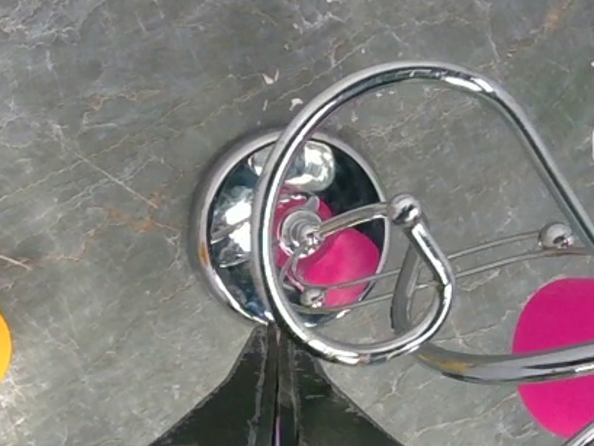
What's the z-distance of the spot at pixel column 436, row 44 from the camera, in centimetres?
48.3 centimetres
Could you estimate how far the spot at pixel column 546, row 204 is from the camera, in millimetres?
530 millimetres
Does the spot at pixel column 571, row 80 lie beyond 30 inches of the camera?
no
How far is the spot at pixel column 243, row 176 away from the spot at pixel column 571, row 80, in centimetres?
29.4 centimetres
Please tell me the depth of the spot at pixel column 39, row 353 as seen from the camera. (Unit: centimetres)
40.1 centimetres
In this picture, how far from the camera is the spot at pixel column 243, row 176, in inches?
16.7 inches
